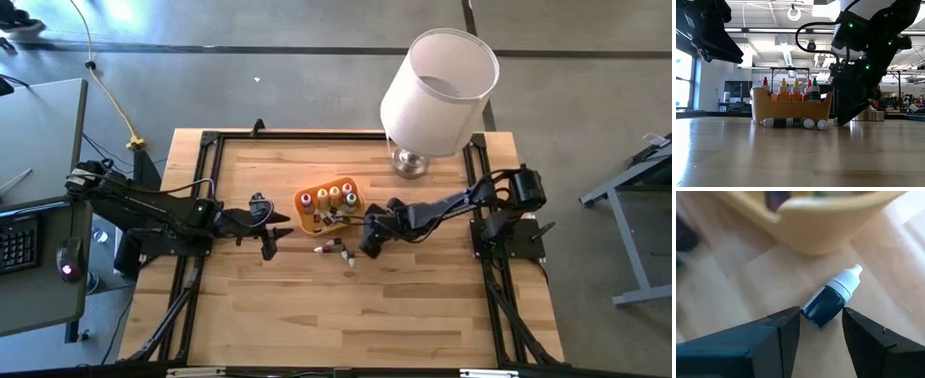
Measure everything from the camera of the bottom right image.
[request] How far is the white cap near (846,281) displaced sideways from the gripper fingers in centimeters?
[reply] 1.4cm right
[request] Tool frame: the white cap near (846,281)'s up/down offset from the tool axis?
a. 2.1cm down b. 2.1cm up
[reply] b.
